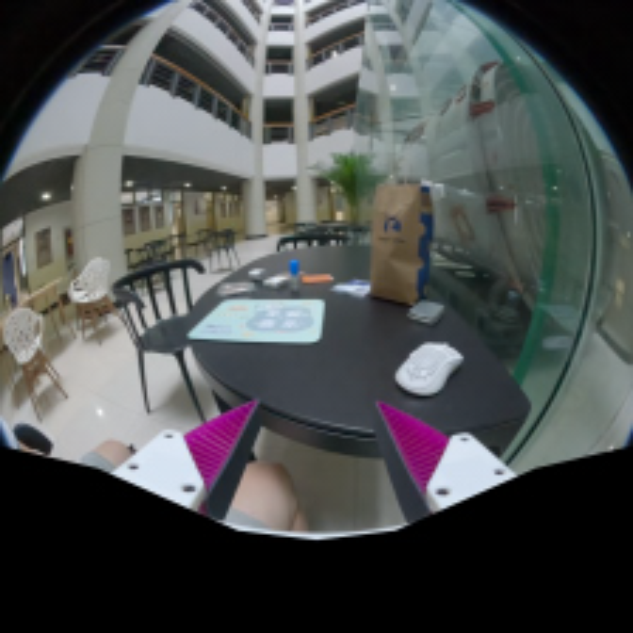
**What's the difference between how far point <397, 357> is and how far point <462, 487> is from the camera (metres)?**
0.297 metres

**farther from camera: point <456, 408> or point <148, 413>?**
Point <148, 413>

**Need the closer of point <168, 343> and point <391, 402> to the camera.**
Point <391, 402>

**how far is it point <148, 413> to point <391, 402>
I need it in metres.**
1.457 metres

